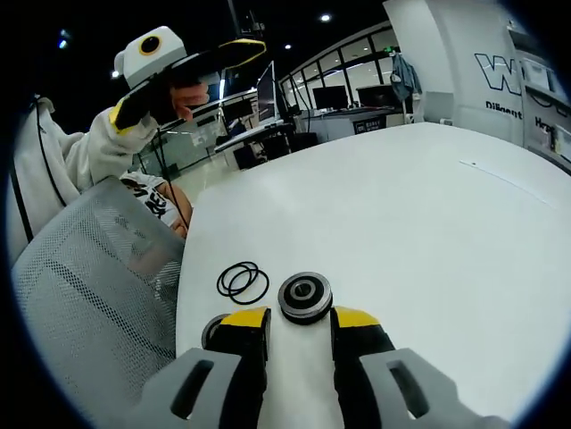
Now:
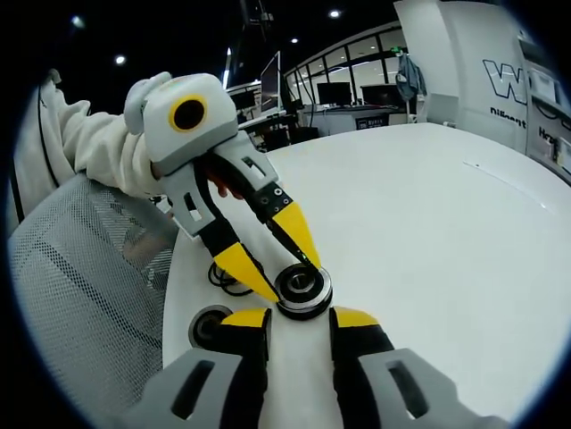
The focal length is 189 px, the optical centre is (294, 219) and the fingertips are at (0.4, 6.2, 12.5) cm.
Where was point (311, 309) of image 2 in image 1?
[313, 314]
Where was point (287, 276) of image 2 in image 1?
[291, 284]
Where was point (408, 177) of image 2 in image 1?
[405, 181]
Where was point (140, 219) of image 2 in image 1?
[145, 232]
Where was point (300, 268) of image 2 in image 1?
[302, 277]
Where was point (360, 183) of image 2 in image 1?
[359, 190]
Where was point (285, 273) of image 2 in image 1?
[289, 282]
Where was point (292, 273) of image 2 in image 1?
[295, 281]
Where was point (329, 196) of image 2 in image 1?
[329, 203]
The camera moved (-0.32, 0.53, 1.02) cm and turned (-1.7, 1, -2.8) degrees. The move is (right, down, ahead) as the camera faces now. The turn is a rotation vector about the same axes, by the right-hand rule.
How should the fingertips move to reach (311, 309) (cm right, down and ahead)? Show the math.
Match in image 1: (313, 314)
Lens distortion: small
Without the rotation = (313, 314) rotated by (1.7, -1, 2.8) degrees = (305, 308)
Parallax in x = 305 − 311 = -6 px, too small to triangulate
Depth ≈ 11.2 cm
Right of the camera ≈ 1.1 cm
Down from the camera ≈ 5.8 cm
Offset = (right, down, depth) − fingertips = (1.1, 5.8, 11.2) − (0.4, 6.2, 12.5) = (0.7, -0.4, -1.3) cm
If I closed now, would that point be between the fingertips? yes
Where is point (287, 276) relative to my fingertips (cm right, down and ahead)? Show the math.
Match in image 1: (291, 284)
Lens distortion: small
Without the rotation = (291, 284) rotated by (1.7, -1, 2.8) degrees = (285, 278)
Parallax in x = 285 − 287 = -2 px, too small to triangulate
Depth ≈ 13.1 cm
Right of the camera = (x − centre x) × depth / focal length = (287 − 294) × 13.1 / 189 = -0.5 cm
Down from the camera = (y − centre y) × depth / focal length = (276 − 219) × 13.1 / 189 = 4.0 cm
Offset = (right, down, depth) − fingertips = (-0.5, 4.0, 13.1) − (0.4, 6.2, 12.5) = (-0.9, -2.2, 0.6) cm
If I closed now, would that point be between the fingertips? no
